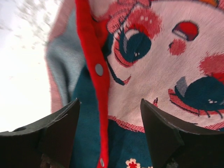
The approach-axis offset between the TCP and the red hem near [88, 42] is 2.4 inches.
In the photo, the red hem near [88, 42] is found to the left of the gripper.
